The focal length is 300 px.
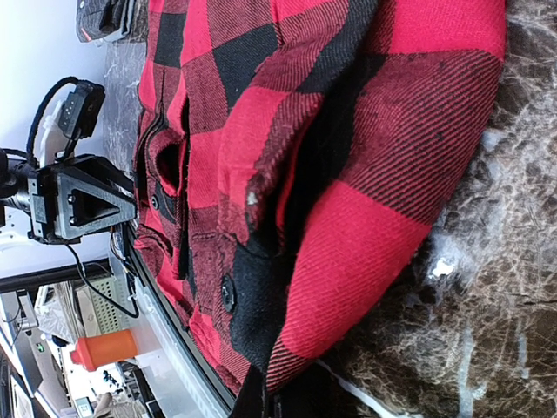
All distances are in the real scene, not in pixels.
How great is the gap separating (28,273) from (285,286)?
0.82m

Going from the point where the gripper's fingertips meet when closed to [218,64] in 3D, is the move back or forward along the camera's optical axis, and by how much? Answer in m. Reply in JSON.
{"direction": "forward", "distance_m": 0.027}

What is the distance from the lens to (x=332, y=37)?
0.07m

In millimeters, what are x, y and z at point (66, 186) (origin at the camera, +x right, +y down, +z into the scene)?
(-181, -20, 222)

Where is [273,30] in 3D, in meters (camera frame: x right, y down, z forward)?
(0.001, -0.064, 0.094)

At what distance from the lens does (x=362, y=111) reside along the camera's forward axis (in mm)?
64

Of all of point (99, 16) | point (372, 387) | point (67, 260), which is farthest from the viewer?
point (67, 260)

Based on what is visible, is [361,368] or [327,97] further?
[361,368]

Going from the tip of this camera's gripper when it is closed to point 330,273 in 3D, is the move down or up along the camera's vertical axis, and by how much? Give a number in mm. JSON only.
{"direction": "up", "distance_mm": 38}

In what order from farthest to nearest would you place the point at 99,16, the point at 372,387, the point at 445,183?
the point at 99,16
the point at 372,387
the point at 445,183

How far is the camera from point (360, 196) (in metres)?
0.06

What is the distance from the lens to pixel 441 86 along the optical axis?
0.05m

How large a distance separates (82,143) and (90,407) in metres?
3.36

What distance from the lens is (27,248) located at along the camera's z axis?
57.1cm

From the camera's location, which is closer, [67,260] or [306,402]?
[306,402]

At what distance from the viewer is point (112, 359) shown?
0.60 m

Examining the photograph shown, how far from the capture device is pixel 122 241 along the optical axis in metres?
0.42

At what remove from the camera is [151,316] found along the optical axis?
359mm

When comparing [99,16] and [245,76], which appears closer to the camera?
[245,76]

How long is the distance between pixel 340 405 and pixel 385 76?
0.412 feet

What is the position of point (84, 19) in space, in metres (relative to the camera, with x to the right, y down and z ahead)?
(-0.252, -0.258, 0.293)

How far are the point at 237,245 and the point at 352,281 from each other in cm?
4.1

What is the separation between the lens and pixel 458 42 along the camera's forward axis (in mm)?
50

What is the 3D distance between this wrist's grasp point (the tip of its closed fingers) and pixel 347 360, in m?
0.03

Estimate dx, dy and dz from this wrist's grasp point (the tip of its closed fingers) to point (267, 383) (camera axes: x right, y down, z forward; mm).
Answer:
(-1, -6, -23)

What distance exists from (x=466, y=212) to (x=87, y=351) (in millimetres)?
774

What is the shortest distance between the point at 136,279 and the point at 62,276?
0.43 m
